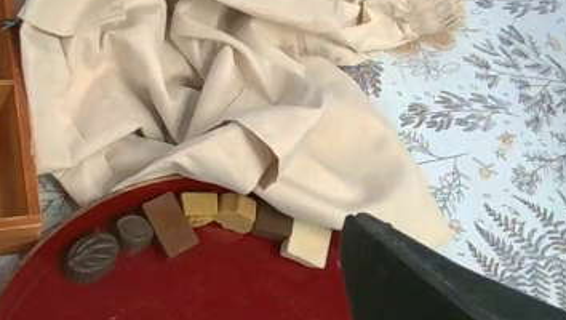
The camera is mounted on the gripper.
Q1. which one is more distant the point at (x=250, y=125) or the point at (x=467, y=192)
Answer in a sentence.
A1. The point at (x=467, y=192) sits farther back.

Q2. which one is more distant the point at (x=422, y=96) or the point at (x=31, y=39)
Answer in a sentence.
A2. The point at (x=422, y=96) sits farther back.

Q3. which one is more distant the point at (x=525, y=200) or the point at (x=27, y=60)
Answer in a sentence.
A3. The point at (x=525, y=200) sits farther back.

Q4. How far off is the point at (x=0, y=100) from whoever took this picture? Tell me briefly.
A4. About 378mm from the camera.

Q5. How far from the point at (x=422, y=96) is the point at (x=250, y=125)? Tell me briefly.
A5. Straight line: 216mm.

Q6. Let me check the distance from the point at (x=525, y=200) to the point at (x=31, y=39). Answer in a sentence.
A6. They're about 379mm apart.

